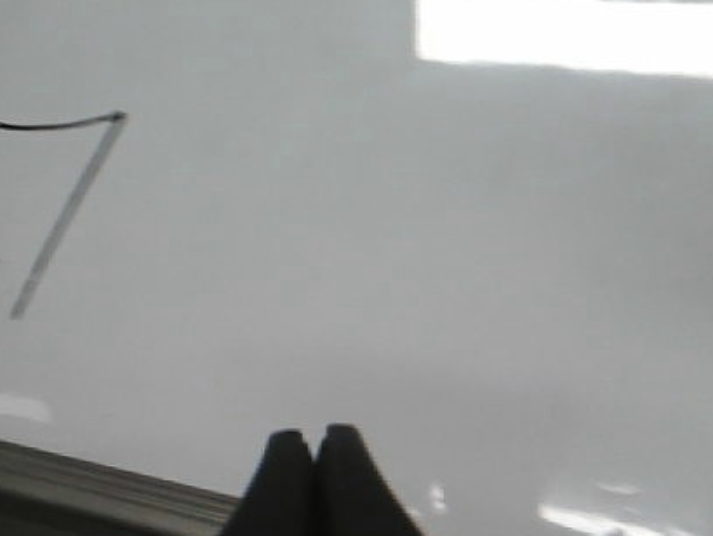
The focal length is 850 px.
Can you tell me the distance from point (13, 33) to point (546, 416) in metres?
0.28

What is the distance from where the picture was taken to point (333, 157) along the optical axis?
0.34 meters

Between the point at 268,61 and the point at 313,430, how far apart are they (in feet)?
0.50

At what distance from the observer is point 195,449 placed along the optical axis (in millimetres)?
320

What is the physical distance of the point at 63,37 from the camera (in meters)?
0.37

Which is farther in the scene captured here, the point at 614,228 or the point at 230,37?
the point at 230,37

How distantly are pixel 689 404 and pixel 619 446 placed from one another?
27mm

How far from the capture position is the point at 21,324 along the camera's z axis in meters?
0.34

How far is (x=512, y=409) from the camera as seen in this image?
0.30 metres

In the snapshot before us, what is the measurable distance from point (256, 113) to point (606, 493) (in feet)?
0.64

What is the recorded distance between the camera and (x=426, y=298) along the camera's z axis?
0.32 m

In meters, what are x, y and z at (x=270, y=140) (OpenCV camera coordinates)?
(-0.035, -0.052, 0.344)

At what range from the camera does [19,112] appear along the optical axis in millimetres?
368

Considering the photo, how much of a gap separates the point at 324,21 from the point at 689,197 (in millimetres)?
158

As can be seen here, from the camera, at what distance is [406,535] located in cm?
8.5

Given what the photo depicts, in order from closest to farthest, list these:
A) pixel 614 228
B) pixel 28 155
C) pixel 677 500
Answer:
1. pixel 677 500
2. pixel 614 228
3. pixel 28 155

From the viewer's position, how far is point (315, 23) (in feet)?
1.16

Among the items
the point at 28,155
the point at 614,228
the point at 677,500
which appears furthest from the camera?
the point at 28,155

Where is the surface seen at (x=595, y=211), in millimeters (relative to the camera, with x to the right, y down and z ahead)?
(86, -20, 314)

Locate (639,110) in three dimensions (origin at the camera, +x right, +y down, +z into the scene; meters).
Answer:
(0.103, -0.058, 0.319)

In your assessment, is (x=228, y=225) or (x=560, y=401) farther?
(x=228, y=225)

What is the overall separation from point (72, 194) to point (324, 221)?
11.1 cm
